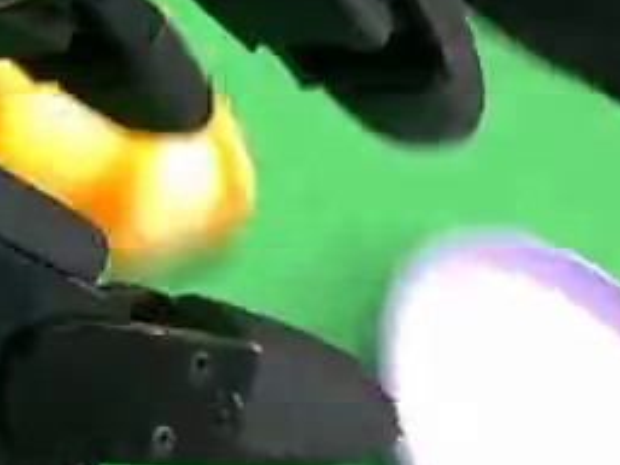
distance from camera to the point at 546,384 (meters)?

roughly 0.379 meters

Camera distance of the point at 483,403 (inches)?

roughly 13.9 inches

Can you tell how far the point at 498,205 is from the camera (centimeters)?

roughly 48.0 centimeters

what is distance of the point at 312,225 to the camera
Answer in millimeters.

roughly 392 millimeters

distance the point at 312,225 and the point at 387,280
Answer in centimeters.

roughly 3.8 centimeters

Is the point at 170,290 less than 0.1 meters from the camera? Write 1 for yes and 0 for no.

0

